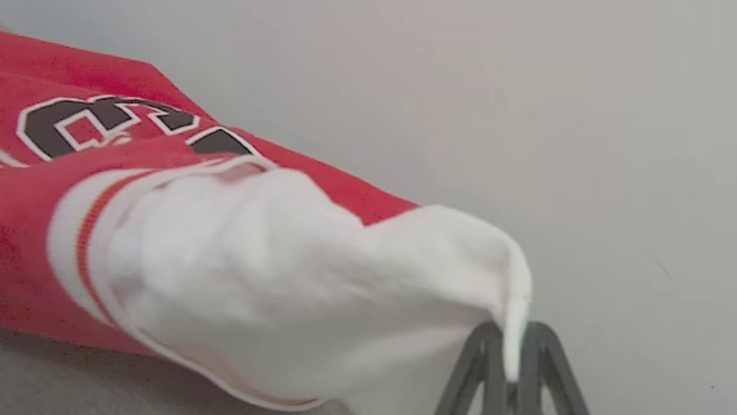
- Which is at less depth: the surface at (x=654, y=154) or the surface at (x=547, y=282)? Format: JSON
- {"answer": "surface at (x=654, y=154)"}
- Find the depth of the surface at (x=685, y=107). In inches, please. Format: JSON
- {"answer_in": 14.6}
- Checking: how far is the surface at (x=489, y=160) from my camera right now in inches? Format: JSON
- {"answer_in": 18.0}
- 8 inches: is the surface at (x=380, y=76) farther than that from the camera? Format: JSON
- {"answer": true}
- Quick one: depth of the surface at (x=689, y=406) in inches? Format: JSON
- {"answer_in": 16.7}
